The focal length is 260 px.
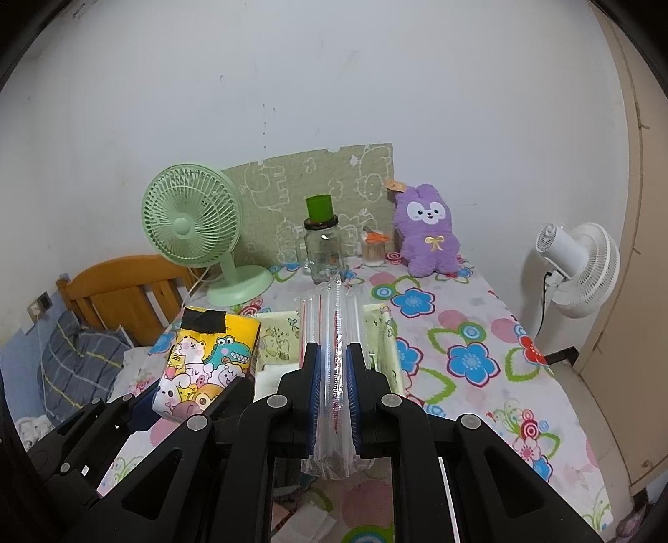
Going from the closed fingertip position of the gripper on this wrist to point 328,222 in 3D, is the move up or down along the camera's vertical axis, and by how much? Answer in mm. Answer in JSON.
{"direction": "up", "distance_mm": 162}

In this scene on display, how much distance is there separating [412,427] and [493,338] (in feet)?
1.20

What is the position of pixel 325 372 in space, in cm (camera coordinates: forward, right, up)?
(11.6, -0.3, -4.0)

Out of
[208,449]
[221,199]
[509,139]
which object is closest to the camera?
[208,449]

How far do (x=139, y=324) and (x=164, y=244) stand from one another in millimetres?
604

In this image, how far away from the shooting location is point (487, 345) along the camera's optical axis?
1.096 ft

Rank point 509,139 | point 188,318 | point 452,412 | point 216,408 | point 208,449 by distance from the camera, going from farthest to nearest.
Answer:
1. point 509,139
2. point 452,412
3. point 188,318
4. point 216,408
5. point 208,449

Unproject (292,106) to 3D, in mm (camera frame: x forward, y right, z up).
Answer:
(489, -92, 418)

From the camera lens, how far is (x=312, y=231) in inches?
19.87

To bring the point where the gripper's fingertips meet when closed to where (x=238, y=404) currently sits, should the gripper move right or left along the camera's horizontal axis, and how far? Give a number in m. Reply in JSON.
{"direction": "left", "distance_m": 0.048}

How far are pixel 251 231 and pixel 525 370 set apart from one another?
672 millimetres

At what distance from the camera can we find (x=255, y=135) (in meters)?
0.53

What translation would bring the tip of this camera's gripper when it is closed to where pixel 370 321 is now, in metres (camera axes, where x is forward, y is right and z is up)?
(0.185, 0.047, -0.007)

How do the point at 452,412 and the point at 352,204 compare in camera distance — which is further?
the point at 352,204

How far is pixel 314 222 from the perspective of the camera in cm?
50.3

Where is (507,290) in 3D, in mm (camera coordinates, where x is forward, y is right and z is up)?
(719, 591, -14)

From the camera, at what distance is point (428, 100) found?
0.47 m

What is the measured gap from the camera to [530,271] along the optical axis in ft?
2.23

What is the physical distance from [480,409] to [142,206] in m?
0.65

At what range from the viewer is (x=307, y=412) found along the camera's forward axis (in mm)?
74

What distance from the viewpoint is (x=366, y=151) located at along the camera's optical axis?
1.786ft

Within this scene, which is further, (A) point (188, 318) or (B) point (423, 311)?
(B) point (423, 311)

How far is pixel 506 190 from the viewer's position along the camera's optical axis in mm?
561

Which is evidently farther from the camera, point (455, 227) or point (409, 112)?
point (455, 227)

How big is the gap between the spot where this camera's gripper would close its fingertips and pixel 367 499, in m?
0.19

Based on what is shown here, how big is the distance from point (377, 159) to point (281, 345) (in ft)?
1.55

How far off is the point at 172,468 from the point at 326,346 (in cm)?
9.1
